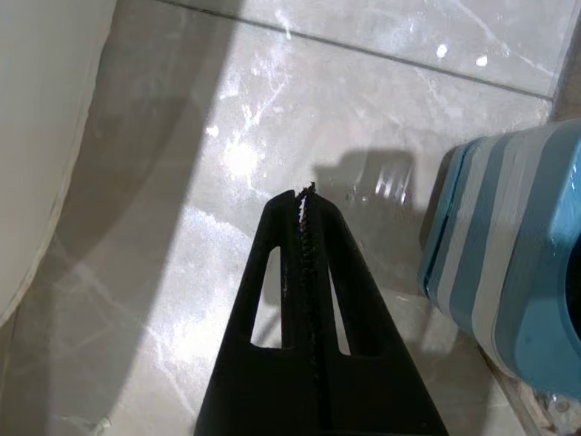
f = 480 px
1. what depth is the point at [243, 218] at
Roughly 337 mm.
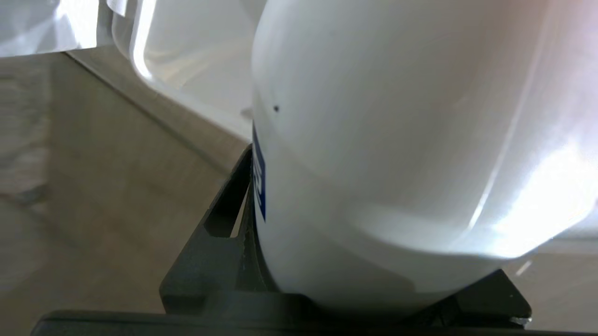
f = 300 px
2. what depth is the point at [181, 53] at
Roughly 242 mm.
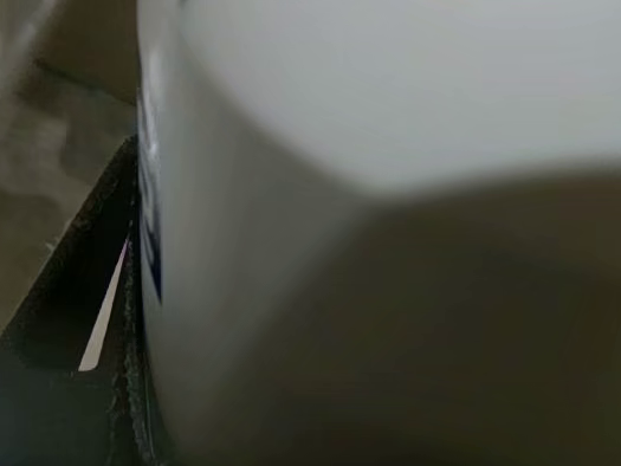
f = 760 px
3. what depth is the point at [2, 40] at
Roughly 445 mm.
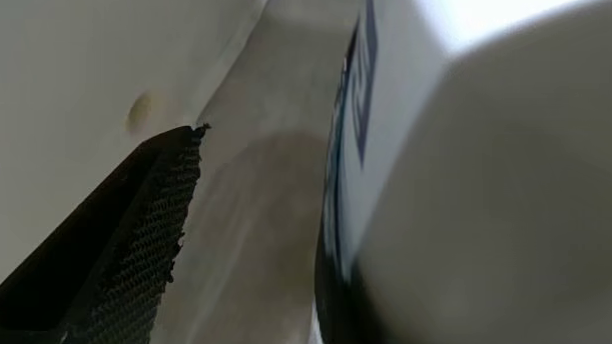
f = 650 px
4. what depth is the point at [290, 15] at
Roughly 322 mm.
